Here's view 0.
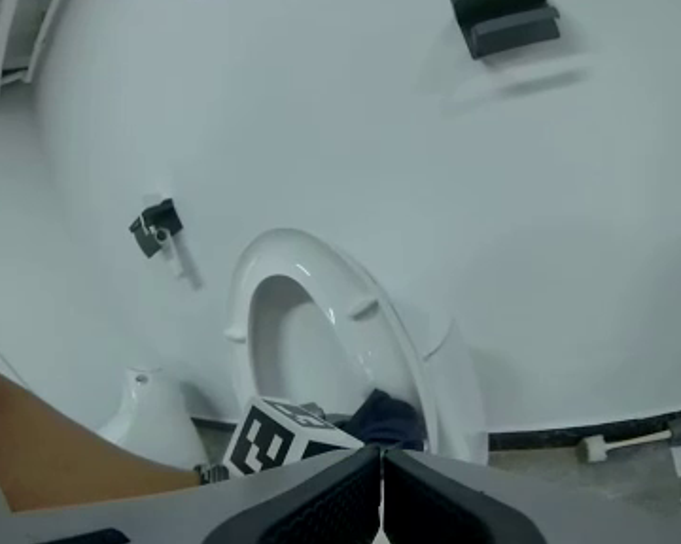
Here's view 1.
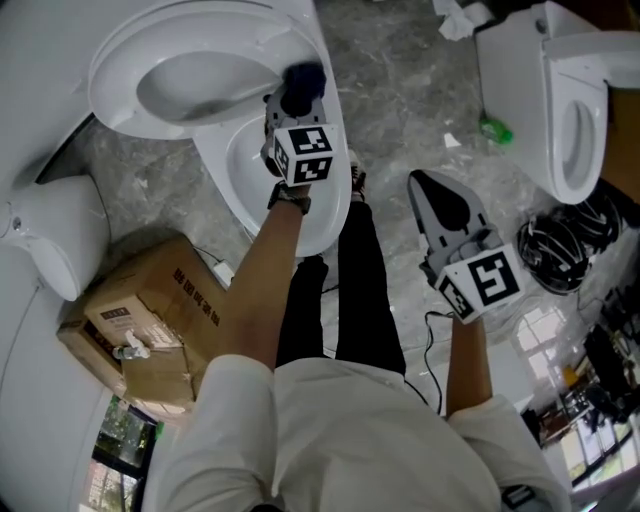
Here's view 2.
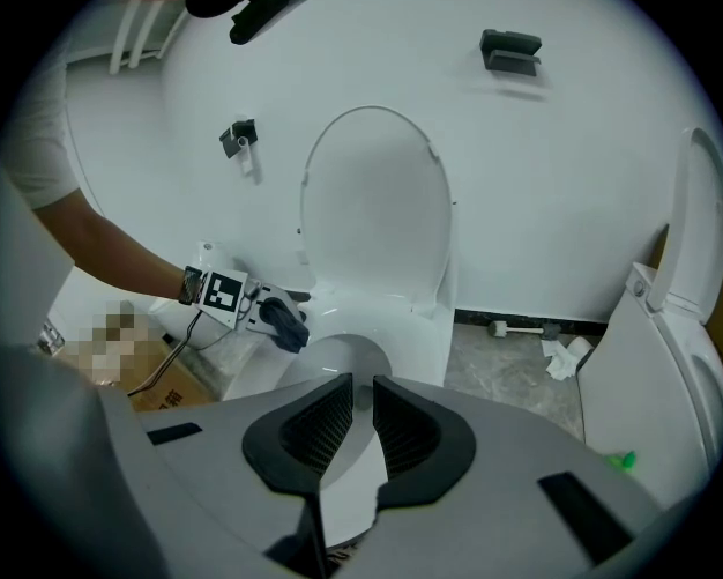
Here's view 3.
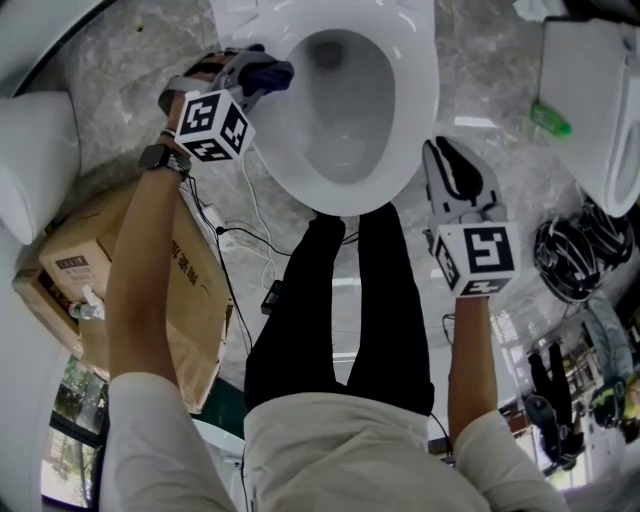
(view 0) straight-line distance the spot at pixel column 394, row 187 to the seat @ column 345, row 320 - 348 mm.
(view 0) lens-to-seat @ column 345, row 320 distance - 358 mm.
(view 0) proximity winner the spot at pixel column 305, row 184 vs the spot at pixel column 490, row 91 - The spot at pixel column 490, row 91.
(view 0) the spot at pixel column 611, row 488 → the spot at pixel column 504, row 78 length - 974 mm.
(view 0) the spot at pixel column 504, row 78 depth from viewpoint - 422 mm.
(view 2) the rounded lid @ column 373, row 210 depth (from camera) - 341 mm.
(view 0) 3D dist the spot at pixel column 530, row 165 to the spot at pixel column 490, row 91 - 155 mm.
